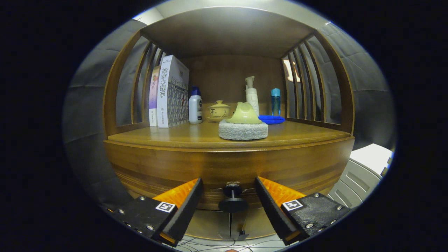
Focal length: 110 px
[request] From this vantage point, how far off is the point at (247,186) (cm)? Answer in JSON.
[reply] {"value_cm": 14.1}
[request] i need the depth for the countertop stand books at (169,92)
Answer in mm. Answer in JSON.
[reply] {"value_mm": 268}
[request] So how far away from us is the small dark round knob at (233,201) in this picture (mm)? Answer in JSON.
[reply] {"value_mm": 100}
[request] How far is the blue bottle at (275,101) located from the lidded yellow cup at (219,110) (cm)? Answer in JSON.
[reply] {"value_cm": 20.8}
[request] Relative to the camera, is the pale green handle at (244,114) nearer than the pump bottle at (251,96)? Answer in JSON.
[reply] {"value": true}
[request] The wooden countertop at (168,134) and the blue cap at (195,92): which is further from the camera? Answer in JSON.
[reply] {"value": "blue cap"}
